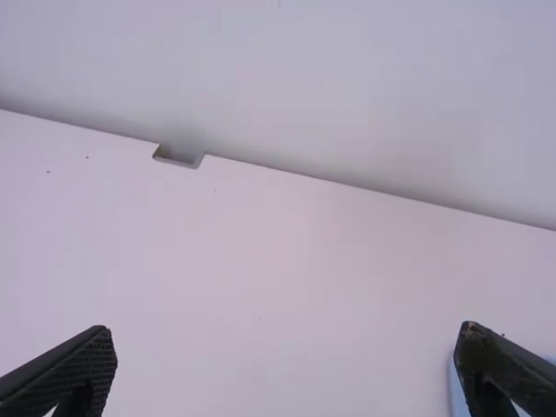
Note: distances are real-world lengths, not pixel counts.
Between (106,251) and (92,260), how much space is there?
15 mm

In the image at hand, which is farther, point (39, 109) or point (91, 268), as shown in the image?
point (39, 109)

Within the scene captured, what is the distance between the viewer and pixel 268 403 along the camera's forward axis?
301 millimetres

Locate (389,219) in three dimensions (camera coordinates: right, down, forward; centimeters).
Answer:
(13.9, 1.4, 44.0)

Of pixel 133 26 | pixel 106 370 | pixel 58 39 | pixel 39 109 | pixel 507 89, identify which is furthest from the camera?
pixel 39 109

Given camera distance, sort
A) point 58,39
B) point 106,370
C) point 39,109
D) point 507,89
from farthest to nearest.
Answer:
point 39,109, point 58,39, point 507,89, point 106,370

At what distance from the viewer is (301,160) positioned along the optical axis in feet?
1.600

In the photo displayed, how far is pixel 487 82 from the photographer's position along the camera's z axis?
1.151 feet

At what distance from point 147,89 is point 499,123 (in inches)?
16.49

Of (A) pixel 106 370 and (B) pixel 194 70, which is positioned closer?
(A) pixel 106 370

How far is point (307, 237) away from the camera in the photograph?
16.28 inches

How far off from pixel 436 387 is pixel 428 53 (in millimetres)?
316

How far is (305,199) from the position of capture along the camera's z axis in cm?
45.0

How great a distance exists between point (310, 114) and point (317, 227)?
5.36 inches

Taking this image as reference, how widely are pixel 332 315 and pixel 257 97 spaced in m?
0.265

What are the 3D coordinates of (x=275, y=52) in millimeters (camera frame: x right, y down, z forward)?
(-3, -166, 381)

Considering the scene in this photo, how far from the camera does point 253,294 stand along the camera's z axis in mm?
364

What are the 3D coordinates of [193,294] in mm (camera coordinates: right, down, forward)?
(-85, 87, 359)

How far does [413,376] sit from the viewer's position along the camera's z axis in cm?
32.4

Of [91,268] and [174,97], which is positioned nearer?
[91,268]

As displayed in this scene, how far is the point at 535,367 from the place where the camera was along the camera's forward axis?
6.6 cm

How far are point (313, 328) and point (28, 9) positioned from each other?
47.9 cm

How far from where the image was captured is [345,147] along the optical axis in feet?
1.488
